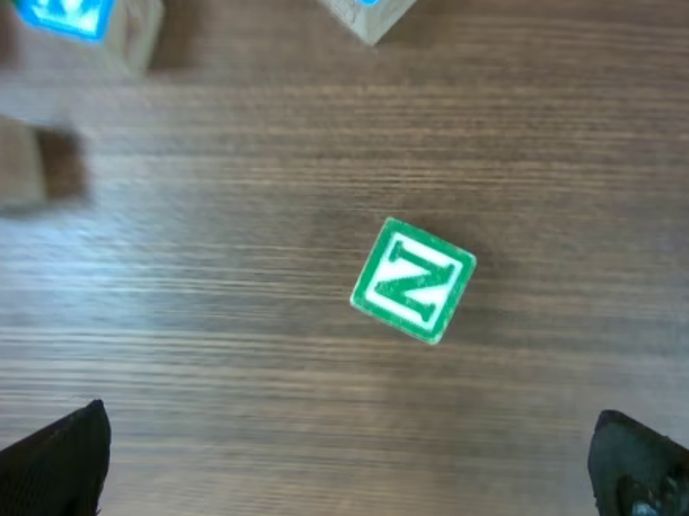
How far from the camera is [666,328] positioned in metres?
0.177

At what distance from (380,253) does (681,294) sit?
11.1 cm

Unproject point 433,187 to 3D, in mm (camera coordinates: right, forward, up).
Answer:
(32, 182, 25)

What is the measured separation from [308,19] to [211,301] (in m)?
0.110

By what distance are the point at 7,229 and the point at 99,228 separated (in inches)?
1.45

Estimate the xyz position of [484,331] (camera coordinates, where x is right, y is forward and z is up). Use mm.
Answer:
(50, 181, -26)

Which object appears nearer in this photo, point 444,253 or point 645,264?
point 444,253

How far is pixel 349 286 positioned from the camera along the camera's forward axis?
184mm

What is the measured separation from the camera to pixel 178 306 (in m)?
0.189

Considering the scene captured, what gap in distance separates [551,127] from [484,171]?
1.13 inches

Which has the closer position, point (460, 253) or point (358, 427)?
point (460, 253)

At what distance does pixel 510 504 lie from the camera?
18.0cm

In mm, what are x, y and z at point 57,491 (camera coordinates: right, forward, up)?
(-45, 80, -37)

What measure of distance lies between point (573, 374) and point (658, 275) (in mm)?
46

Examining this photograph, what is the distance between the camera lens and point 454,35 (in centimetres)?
18.2

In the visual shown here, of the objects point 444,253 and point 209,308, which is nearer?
point 444,253

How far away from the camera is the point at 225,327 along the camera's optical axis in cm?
18.7

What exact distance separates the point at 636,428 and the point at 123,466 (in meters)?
0.175

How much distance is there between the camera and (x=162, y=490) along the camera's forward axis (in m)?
0.189

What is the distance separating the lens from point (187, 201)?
18.9cm

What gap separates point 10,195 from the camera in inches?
6.87
